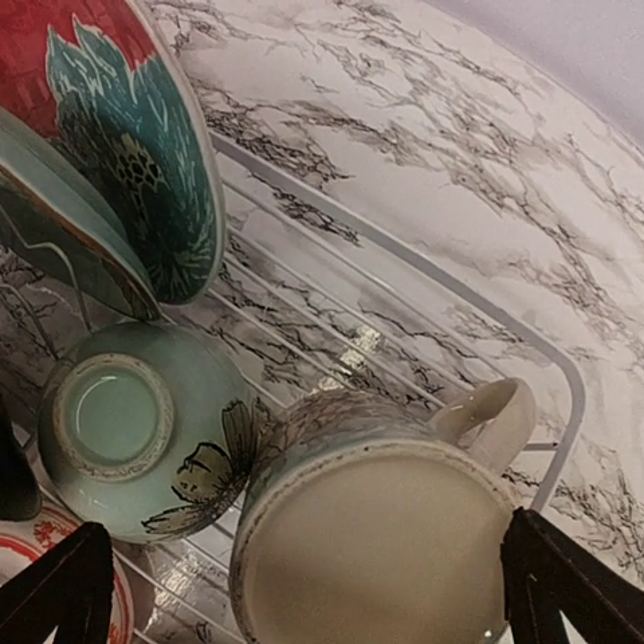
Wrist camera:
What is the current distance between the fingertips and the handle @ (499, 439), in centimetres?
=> 8.2
